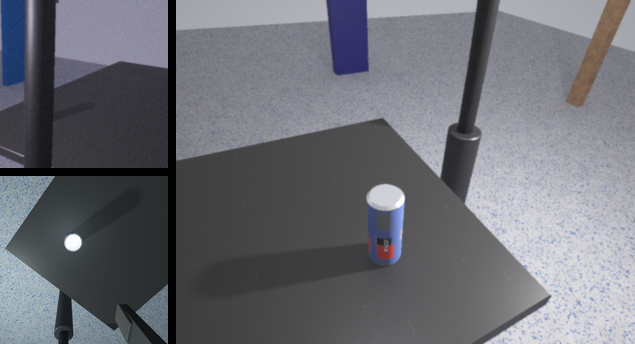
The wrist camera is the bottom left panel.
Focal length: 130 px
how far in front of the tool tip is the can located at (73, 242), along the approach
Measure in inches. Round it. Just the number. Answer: 10
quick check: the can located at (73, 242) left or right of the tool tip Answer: right
